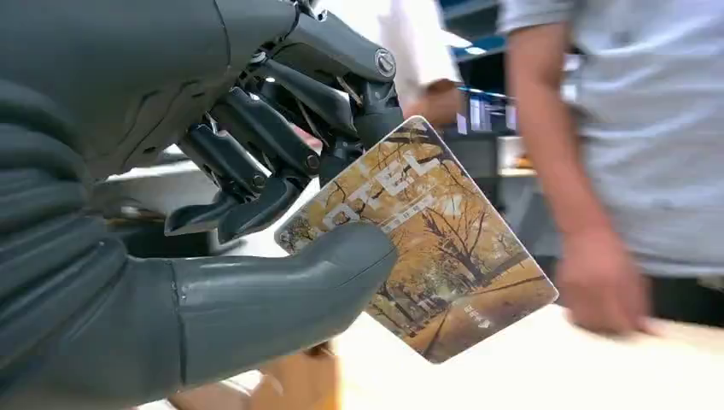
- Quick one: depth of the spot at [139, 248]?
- 80.6 cm.
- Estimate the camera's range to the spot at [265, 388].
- 22.5 cm.
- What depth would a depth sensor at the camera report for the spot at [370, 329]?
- 50.4 cm.
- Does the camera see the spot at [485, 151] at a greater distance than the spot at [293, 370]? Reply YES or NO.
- YES.
